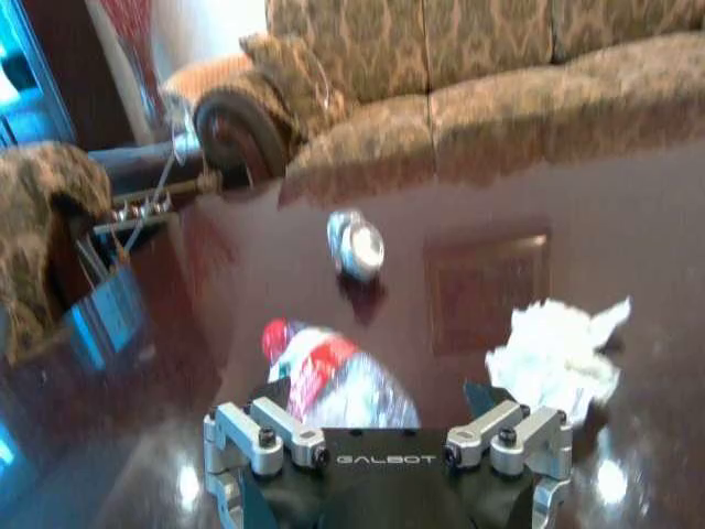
the bottle at (329, 379) camera depth: 8.5 inches
depth of the point at (315, 265): 18.8 inches
the crumpled scrap at (355, 245) distance to camera: 15.8 inches
nearest to cam (the point at (196, 290)|the tissue at (563, 353)): the tissue at (563, 353)
the point at (213, 39) farther than the point at (360, 227) by: 63.5 inches
more distant: the point at (82, 33) or the point at (655, 35): the point at (82, 33)
distance from camera to the point at (595, 182): 18.9 inches
